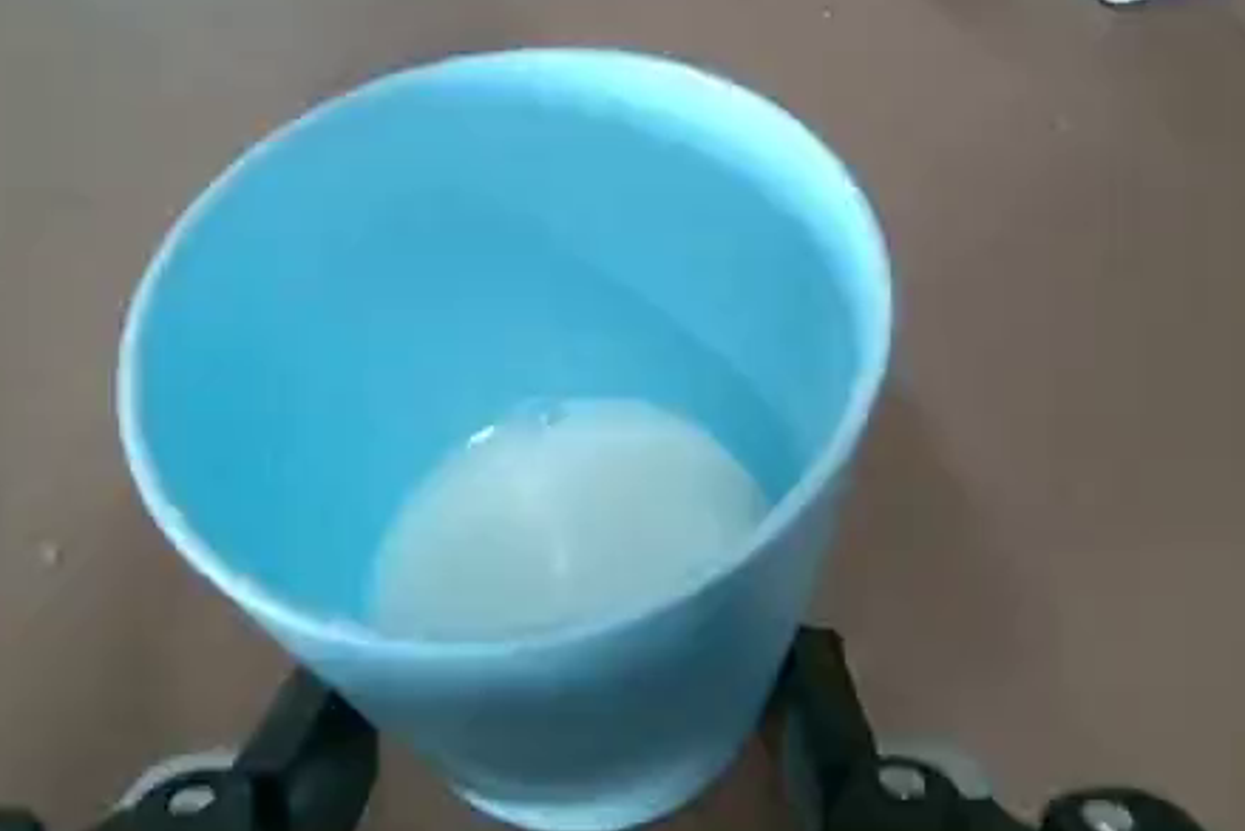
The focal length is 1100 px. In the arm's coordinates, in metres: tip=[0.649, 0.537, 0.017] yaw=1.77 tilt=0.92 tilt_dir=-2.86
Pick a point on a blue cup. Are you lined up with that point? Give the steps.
Blue cup: pixel (509, 421)
Going straight down, the gripper lands at: (584, 667)
Error right in the image ≈ -0.012 m
Error up in the image ≈ 0.034 m
Image right, in the arm's axes = (cos(yaw), sin(yaw)) = (cos(1.77), sin(1.77)) = (-0.198, 0.980)
Image up, in the arm's axes = (-sin(yaw), cos(yaw)) = (-0.980, -0.198)
Move = error right × image right + error up × image up = -0.012 × (-0.198, 0.980) + 0.034 × (-0.980, -0.198) = (-0.031, -0.018) m
New position = tip + move = (0.649, 0.537) + (-0.031, -0.018) = (0.618, 0.519) m
Length of the move = √((-0.031)² + (-0.018)²) = 0.036 m
Lined up (within 0.02 m)? 0.036 ≥ 0.02, so no
